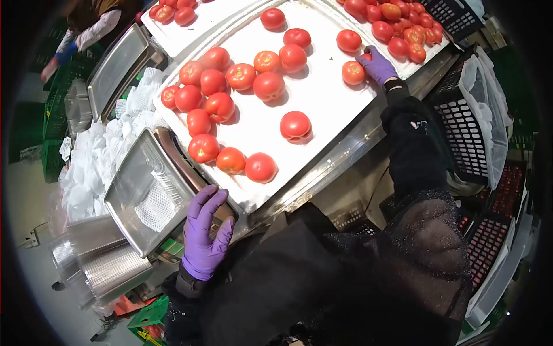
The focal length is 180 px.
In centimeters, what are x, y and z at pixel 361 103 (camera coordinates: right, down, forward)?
(21.5, -18.0, 38.7)

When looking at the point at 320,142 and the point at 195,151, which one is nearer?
the point at 195,151

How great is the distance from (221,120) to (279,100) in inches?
5.88

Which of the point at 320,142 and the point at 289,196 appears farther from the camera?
the point at 289,196

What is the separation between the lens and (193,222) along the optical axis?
9.43 inches

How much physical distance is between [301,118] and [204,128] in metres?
0.226

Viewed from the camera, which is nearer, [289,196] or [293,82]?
[293,82]

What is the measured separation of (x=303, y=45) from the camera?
1.151ft

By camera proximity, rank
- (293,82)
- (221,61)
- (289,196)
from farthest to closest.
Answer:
(289,196), (293,82), (221,61)

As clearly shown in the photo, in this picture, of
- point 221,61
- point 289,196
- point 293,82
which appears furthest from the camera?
point 289,196

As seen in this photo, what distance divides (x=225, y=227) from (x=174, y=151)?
28.7 cm

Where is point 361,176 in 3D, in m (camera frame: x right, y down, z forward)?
(0.637, 0.016, 1.212)

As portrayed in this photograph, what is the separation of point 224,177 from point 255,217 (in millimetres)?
149

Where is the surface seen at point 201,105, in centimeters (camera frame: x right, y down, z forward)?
(-20.0, -18.2, 41.7)

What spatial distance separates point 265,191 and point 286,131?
0.495 feet

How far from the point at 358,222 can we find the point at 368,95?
3.743 feet

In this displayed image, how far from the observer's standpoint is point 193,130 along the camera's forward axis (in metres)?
0.372

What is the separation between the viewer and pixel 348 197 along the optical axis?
1.235 metres

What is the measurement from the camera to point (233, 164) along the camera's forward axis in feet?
1.246

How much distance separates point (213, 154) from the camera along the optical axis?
37.9 cm

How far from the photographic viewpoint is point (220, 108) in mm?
365

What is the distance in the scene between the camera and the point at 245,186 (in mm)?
431

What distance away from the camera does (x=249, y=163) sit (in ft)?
1.315
